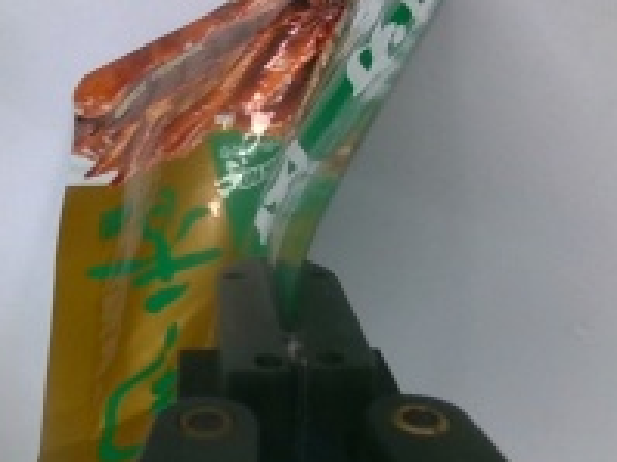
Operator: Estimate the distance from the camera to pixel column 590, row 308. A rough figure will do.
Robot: 215 mm
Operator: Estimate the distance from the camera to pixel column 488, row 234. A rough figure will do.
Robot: 226 mm
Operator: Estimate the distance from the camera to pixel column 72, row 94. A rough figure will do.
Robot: 273 mm
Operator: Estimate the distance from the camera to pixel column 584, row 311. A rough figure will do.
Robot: 215 mm
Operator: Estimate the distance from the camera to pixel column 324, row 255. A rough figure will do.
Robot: 236 mm
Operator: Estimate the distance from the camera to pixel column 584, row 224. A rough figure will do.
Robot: 222 mm
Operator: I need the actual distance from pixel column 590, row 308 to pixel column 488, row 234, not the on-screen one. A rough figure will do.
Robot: 37 mm
